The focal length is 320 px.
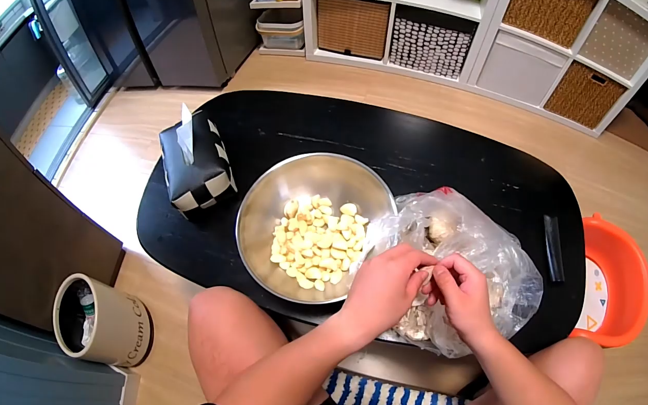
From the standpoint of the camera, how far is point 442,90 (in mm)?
1286

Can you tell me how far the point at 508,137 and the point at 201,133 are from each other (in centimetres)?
118.1

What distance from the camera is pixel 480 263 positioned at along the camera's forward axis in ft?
1.47

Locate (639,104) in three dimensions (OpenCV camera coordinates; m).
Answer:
(1.966, -0.734, 1.209)

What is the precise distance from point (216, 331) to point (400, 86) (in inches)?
48.59

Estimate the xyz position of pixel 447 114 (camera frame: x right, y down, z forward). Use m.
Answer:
(0.495, -0.379, 1.217)

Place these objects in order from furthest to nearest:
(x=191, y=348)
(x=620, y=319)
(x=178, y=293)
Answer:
(x=178, y=293) → (x=620, y=319) → (x=191, y=348)

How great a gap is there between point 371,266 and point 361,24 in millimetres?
1208

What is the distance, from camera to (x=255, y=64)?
1.47 m

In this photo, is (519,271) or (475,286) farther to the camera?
(519,271)

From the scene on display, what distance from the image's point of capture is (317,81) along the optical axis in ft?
4.54

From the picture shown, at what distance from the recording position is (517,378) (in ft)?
0.96

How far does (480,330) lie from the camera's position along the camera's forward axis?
0.33 metres

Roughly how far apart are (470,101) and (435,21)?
400 millimetres

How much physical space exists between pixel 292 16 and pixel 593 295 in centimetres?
193.7

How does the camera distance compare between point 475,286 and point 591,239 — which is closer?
point 475,286

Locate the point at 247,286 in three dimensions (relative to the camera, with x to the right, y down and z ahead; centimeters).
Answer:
(-13.6, 14.0, 52.5)

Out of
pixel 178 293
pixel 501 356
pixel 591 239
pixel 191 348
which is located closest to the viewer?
pixel 501 356

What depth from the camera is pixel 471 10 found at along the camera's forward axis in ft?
3.34

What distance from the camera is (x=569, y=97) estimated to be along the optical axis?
42.29 inches

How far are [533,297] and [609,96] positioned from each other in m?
1.29

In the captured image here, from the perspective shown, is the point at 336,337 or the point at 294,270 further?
the point at 294,270

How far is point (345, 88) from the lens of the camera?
4.312 ft
